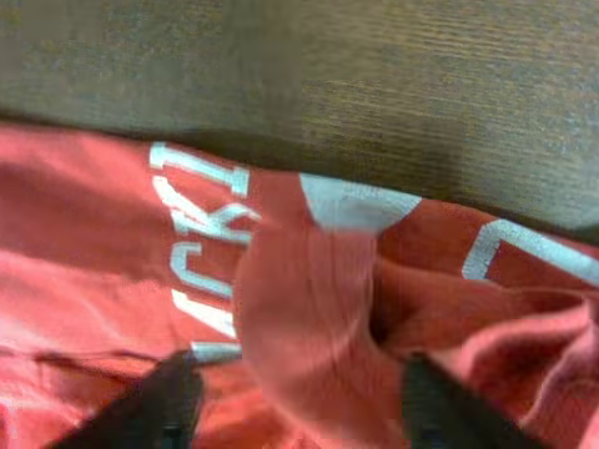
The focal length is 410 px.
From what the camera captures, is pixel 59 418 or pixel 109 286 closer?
pixel 109 286

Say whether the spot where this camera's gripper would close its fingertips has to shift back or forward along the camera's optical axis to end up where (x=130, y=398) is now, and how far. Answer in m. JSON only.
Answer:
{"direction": "back", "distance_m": 0.027}

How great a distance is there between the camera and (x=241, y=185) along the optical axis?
0.138m

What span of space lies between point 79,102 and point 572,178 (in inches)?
7.14

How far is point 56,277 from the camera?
145 mm

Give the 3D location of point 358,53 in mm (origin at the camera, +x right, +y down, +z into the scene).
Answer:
(20, -57, 133)

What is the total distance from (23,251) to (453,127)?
0.158 metres

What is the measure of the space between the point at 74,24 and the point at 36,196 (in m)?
0.067

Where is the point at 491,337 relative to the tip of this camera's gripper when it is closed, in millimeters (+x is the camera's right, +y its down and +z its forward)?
(50, -5, 9)

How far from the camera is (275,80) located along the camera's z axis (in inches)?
5.57

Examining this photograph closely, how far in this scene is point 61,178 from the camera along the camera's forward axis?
15.9cm

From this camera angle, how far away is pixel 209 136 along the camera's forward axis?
0.152 meters

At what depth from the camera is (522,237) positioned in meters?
0.131

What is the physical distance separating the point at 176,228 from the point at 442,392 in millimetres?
111

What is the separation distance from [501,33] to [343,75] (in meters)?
0.050

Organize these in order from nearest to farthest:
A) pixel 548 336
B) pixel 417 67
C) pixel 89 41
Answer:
pixel 548 336, pixel 417 67, pixel 89 41

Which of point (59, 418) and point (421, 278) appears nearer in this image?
point (421, 278)

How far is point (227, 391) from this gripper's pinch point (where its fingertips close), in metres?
0.058

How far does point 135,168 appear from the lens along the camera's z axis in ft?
0.501

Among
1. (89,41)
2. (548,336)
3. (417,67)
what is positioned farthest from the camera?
(89,41)

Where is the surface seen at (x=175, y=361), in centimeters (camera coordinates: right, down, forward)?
(-2.6, 2.9, 8.4)

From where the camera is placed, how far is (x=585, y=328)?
109mm

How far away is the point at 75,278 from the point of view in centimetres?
14.5

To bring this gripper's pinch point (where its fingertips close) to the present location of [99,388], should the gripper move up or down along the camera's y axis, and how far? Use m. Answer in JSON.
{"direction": "down", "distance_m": 0.028}

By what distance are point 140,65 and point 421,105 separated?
0.338ft

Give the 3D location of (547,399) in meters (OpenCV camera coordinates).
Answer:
(0.064, 0.045, 0.104)

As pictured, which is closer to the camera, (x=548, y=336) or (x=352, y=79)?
(x=548, y=336)
